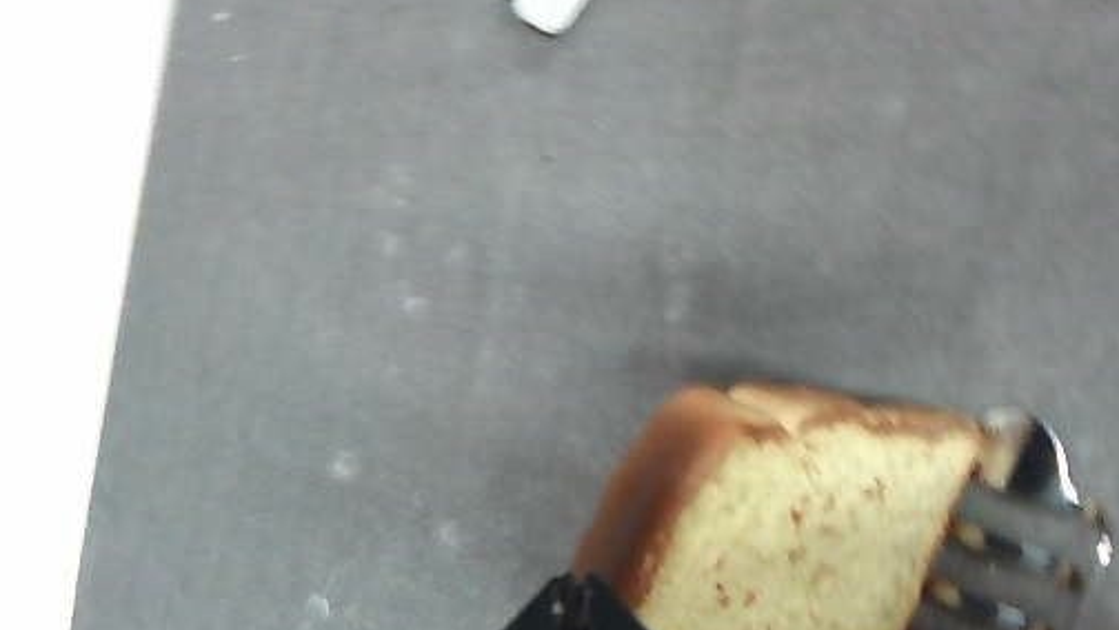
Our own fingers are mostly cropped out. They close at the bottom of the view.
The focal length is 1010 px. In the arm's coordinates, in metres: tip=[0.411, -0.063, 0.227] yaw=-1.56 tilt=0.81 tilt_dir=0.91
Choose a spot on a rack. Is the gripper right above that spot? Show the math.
Rack: pixel (980, 628)
Going straight down, the gripper lands at: (1034, 556)
Gap right in the image ≈ -0.016 m
Gap up in the image ≈ -0.022 m
Image right, in the arm's axes = (cos(yaw), sin(yaw)) = (cos(-1.56), sin(-1.56)) = (0.011, -1.000)
Image up, in the arm's axes = (-sin(yaw), cos(yaw)) = (1.000, 0.011)
Move = gap right × image right + gap up × image up = -0.016 × (0.011, -1.000) + (-0.022) × (1.000, 0.011) = (-0.022, 0.016) m
Goal = tip + move = (0.411, -0.063) + (-0.022, 0.016) = (0.389, -0.047) m
Distance to move = √((-0.022)² + 0.016²) = 0.027 m
Lined up (within 0.02 m)? 0.027 ≥ 0.02, so no
